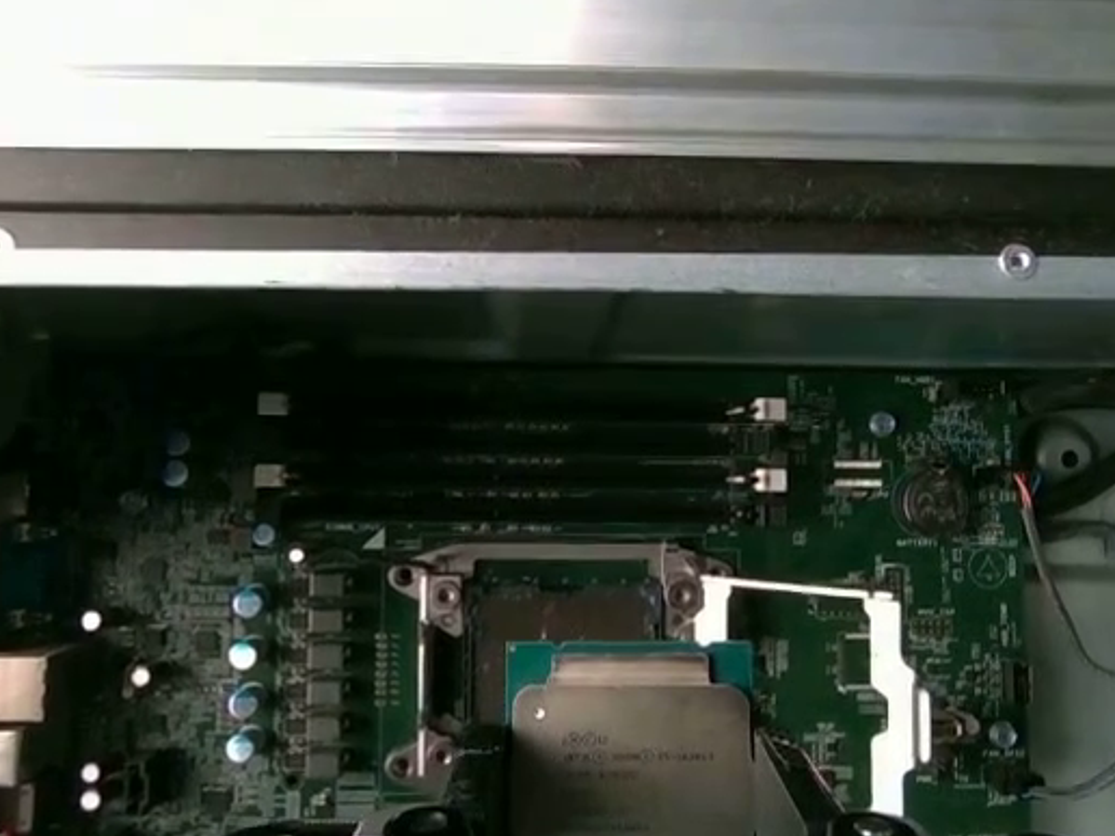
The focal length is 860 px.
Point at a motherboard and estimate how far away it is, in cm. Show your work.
Pixel: (305, 554)
Edge pixels: (3, 641), (1019, 587)
Size in pixels = sqrt((1019 - 3)^2 + (641 - 587)^2) = 1017 px
Physical size ≈ 29.8 cm
Depth = focal length * physical size / size in pixels = 860 * 29.8 / 1017 = 25.2 cm
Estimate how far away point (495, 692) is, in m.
0.249
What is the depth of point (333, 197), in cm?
11.3
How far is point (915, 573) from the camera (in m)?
0.262
